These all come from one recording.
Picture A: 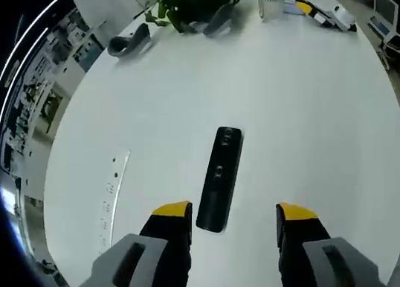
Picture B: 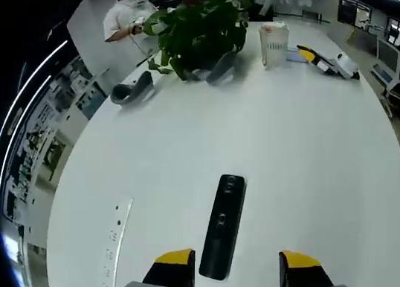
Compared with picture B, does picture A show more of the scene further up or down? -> down
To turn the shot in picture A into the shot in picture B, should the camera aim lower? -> no
